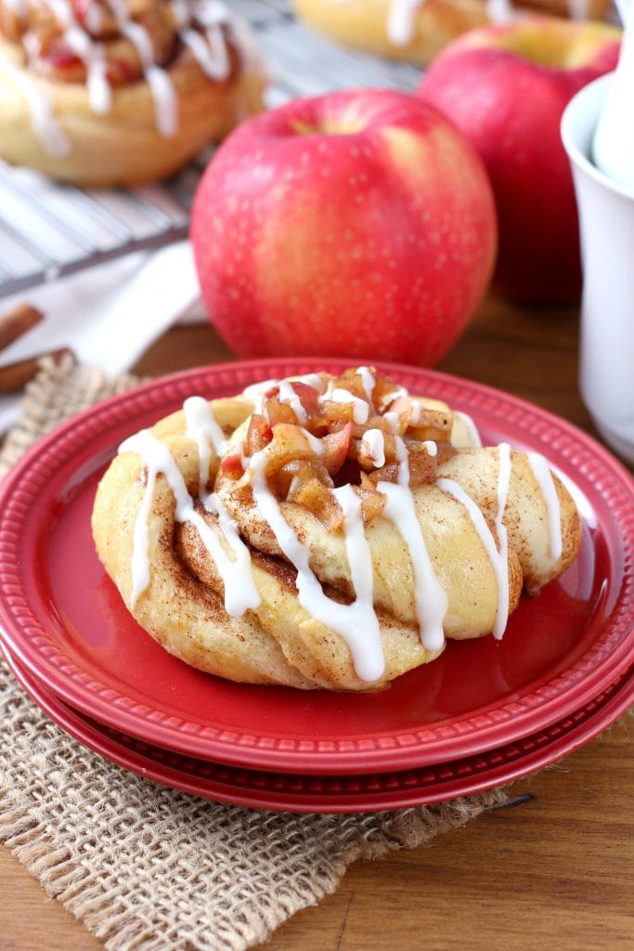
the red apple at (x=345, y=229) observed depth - 470 mm
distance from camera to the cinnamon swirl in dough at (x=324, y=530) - 372 mm
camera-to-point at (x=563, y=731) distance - 366 mm
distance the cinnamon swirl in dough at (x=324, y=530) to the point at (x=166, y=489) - 40 mm
